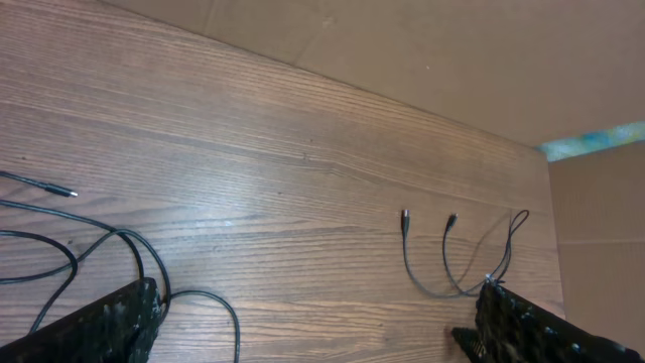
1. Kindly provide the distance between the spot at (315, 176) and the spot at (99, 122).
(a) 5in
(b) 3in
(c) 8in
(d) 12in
(d) 12in
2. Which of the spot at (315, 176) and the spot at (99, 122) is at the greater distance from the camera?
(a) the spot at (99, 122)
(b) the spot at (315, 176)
(b) the spot at (315, 176)
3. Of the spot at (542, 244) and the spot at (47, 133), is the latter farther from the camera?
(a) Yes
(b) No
(b) No
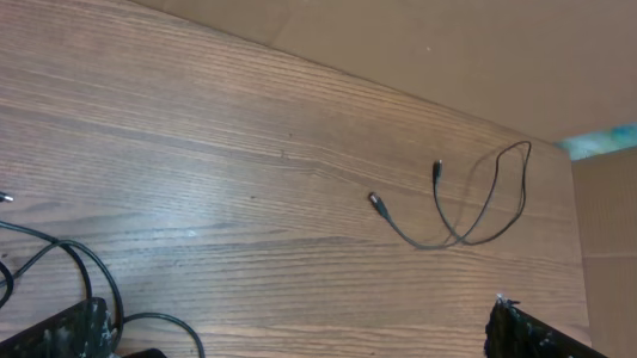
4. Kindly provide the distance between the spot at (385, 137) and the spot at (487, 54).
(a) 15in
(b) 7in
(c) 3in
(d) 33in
(b) 7in
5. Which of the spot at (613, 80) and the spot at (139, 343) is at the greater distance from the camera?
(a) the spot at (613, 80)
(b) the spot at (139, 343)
(a) the spot at (613, 80)
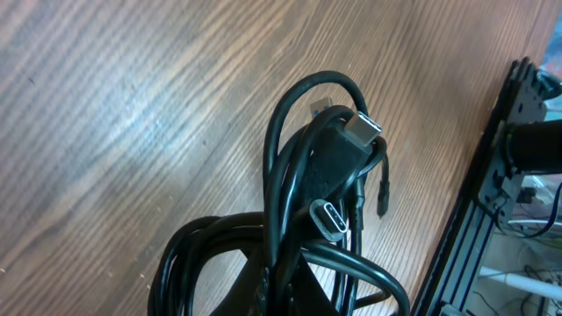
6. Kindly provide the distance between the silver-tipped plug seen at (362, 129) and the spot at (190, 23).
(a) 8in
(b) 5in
(a) 8in
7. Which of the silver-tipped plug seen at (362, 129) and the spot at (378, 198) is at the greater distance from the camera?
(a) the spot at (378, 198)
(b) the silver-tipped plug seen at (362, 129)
(a) the spot at (378, 198)
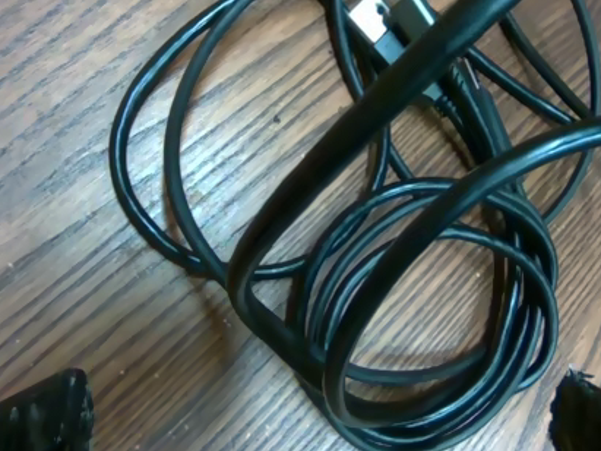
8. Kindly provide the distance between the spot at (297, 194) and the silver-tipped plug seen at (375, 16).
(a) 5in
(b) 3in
(a) 5in
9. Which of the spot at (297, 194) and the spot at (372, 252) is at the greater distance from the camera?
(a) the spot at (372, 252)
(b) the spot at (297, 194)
(a) the spot at (372, 252)
